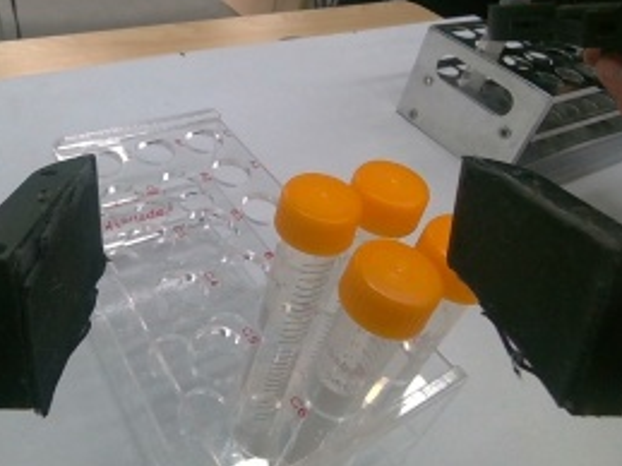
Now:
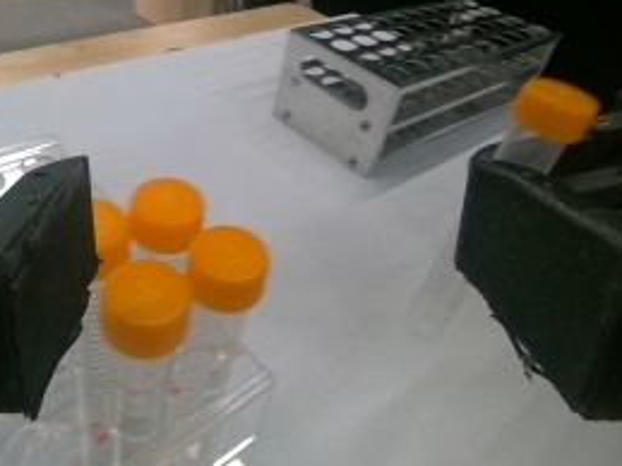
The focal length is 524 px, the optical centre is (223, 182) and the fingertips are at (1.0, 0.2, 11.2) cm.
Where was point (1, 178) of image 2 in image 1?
[165, 148]
